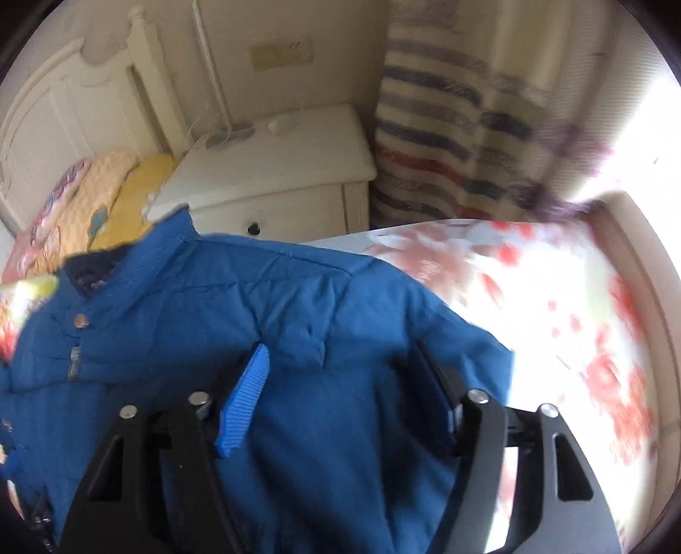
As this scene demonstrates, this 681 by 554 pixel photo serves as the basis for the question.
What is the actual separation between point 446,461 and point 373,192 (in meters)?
0.560

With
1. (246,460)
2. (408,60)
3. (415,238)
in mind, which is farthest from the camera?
(408,60)

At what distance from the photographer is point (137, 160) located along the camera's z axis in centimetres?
63.6

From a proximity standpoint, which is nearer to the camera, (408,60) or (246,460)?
(246,460)

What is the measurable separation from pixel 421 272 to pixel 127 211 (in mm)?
752

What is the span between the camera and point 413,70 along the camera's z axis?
36.0 centimetres

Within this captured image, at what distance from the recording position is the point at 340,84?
608 mm

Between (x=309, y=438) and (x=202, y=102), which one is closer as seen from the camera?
(x=309, y=438)

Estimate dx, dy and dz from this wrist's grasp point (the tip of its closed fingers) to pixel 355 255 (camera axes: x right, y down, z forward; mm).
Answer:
(8, -52, 26)

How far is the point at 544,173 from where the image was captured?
0.148m

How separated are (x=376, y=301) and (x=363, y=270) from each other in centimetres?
2.2

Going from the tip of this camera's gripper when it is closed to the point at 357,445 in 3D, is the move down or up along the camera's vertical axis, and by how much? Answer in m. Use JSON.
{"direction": "down", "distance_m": 0.029}

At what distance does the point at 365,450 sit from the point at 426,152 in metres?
0.518

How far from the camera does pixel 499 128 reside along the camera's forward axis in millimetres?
263

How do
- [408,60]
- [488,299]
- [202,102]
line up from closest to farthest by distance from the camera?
[488,299] < [408,60] < [202,102]

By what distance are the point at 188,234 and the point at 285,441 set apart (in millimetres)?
162

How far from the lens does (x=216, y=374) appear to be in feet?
0.373

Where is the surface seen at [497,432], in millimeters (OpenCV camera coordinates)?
(45, 43, 55)

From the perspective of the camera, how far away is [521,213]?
7.35 inches

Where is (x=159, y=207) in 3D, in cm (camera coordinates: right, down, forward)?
(-42.4, -17.3, 49.3)

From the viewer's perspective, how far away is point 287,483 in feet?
0.256

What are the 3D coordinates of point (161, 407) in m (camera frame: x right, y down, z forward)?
(-0.091, 0.064, 0.099)

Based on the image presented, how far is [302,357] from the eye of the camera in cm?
11.8

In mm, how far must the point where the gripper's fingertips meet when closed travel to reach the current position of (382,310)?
30

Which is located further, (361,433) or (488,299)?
(488,299)

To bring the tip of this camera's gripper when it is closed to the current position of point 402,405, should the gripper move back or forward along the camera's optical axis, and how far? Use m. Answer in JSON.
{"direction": "back", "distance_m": 0.030}

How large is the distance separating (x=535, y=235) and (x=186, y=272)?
10.28 inches
